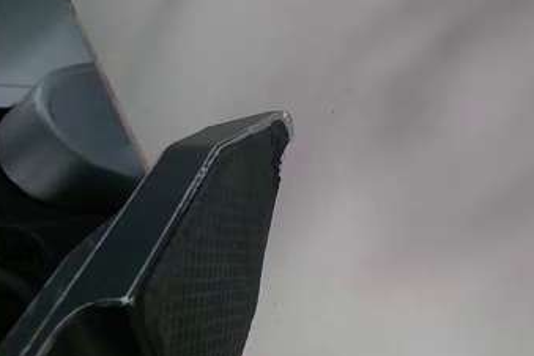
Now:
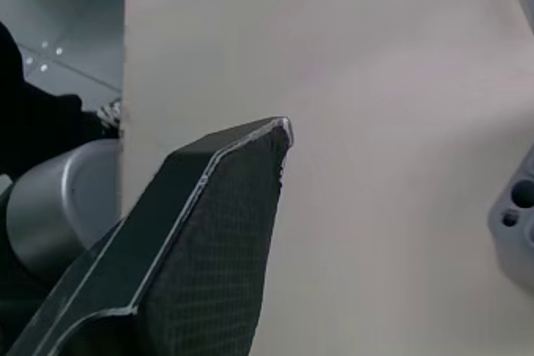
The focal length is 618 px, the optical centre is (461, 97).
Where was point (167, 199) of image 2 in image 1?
on the gripper
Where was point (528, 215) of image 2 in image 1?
out of view
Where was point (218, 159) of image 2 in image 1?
on the gripper
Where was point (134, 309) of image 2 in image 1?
on the gripper
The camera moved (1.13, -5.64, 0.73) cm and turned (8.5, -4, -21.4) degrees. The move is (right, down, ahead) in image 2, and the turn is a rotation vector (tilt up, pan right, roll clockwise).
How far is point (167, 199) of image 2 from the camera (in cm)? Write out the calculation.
In image 1: it moves with the camera, so can't triangulate
Estimated depth ≈ 6.8 cm
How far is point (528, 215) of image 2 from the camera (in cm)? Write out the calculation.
In image 1: out of view, so can't triangulate
Estimated depth ≈ 14.7 cm
